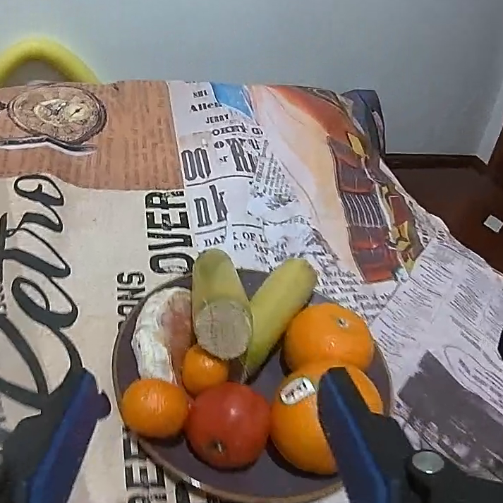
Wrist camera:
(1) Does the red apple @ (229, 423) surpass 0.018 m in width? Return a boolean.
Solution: True
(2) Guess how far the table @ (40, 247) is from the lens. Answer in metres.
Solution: 0.356 m
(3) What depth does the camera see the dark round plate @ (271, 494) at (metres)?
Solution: 0.217 m
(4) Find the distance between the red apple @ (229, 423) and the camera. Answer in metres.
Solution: 0.218 m
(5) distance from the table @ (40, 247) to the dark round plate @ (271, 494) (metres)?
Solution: 0.270 m
